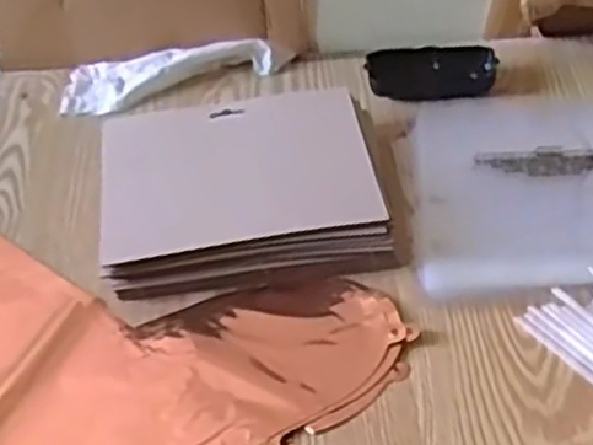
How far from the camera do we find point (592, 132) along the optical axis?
725 mm

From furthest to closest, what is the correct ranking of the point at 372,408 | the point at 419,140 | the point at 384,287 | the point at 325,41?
the point at 325,41
the point at 419,140
the point at 384,287
the point at 372,408

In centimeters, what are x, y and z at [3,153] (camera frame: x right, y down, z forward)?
(-24.4, -5.5, 78.1)

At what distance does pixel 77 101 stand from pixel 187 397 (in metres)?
0.375

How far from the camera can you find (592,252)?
59.9 centimetres

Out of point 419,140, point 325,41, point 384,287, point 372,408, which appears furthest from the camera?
point 325,41

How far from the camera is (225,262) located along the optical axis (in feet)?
2.007

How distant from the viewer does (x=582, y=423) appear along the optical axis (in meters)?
0.494

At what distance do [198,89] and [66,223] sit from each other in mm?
205

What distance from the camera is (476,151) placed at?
701mm

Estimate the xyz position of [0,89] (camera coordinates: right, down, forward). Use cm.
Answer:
(-26.8, -11.8, 86.0)

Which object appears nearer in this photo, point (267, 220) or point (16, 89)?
point (267, 220)

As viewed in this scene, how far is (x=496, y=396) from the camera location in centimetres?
51.8

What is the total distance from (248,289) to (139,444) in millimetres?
142

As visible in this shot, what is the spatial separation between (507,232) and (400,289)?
0.094 metres

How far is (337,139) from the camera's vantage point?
0.702 meters

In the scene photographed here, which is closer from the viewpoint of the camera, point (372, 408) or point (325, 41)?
point (372, 408)

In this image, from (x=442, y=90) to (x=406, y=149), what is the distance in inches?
3.30

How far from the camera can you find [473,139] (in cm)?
71.4

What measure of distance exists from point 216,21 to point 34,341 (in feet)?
1.226

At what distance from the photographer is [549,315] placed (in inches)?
22.08

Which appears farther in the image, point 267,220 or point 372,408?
point 267,220

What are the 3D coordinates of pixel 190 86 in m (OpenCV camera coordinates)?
(-0.094, -0.121, 0.844)
